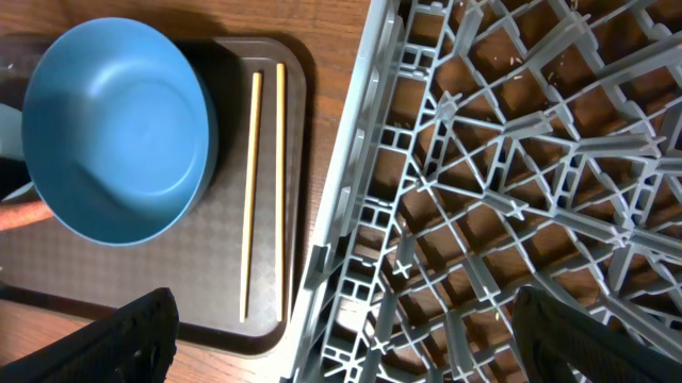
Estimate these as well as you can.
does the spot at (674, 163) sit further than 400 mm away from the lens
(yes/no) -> no
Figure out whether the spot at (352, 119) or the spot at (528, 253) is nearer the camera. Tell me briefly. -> Going with the spot at (352, 119).
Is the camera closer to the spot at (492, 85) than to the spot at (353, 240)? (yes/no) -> yes
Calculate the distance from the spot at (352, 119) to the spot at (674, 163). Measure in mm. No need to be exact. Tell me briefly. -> Roughly 221 mm.
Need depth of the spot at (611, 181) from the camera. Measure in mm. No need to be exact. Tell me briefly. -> Close to 246 mm.
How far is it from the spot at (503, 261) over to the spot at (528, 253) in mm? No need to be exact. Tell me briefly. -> Roughly 20 mm.
